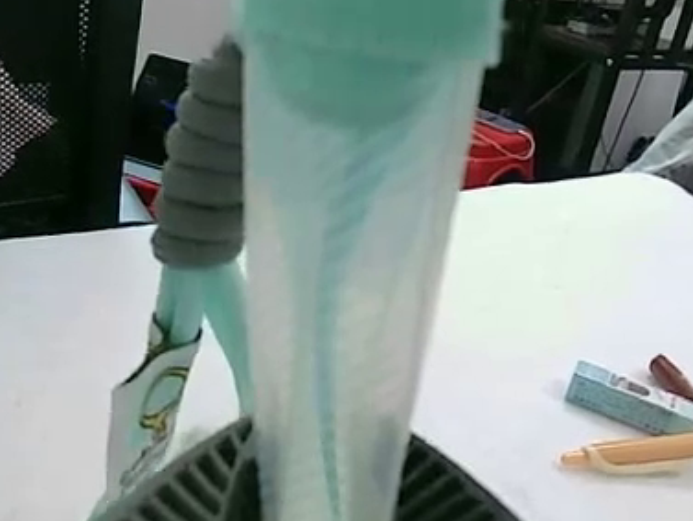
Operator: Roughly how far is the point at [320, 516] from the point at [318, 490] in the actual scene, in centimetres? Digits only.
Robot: 0.4
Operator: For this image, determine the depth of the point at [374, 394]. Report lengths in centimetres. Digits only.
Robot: 10.8
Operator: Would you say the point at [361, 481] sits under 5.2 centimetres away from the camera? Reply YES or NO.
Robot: NO.
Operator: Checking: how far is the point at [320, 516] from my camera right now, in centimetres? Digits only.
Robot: 11.5
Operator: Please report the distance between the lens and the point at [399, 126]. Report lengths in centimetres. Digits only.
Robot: 9.1
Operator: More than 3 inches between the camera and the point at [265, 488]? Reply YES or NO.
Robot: YES.
